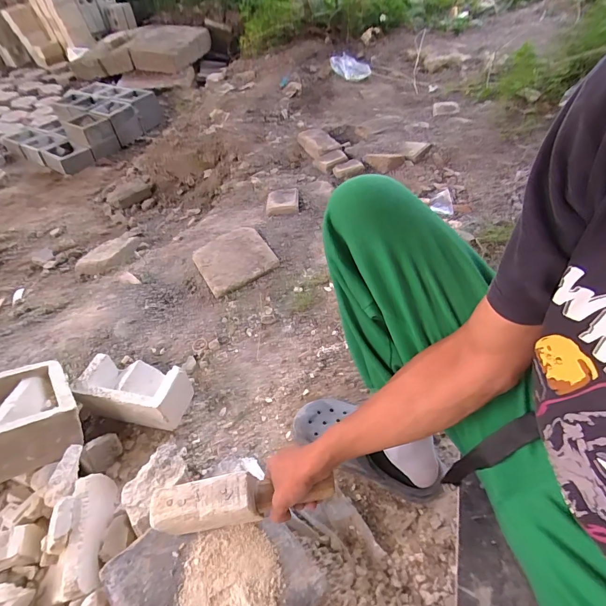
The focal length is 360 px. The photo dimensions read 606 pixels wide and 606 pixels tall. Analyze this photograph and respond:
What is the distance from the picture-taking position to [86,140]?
6.462 feet

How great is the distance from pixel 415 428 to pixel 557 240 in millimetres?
241

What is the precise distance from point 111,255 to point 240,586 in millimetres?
1176

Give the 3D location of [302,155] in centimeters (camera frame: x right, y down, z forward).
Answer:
(-0.3, -59.2, 144.1)

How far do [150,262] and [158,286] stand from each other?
17.4cm

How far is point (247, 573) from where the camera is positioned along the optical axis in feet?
1.653

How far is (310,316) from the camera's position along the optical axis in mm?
897

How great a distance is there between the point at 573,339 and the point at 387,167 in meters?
1.125

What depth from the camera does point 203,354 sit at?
84.3 centimetres

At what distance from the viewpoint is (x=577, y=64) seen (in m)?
1.304

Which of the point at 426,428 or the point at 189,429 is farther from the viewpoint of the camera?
the point at 189,429

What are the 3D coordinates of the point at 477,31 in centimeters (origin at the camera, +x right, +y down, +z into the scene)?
(95.0, -148.1, 195.3)

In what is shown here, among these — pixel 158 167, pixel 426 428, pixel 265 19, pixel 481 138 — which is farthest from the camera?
pixel 265 19

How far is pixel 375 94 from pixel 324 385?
1533mm

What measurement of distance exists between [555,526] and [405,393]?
17.0cm

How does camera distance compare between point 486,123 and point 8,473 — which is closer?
point 8,473

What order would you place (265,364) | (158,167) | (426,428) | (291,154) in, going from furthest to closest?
(158,167)
(291,154)
(265,364)
(426,428)

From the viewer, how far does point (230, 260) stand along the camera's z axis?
982mm

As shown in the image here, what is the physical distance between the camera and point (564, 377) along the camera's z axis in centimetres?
28.9

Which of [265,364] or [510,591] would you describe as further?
[265,364]

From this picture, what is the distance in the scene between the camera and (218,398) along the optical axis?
2.569ft

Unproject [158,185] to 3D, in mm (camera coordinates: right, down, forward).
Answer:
(-713, -579, 1762)

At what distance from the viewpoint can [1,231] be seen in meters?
1.662
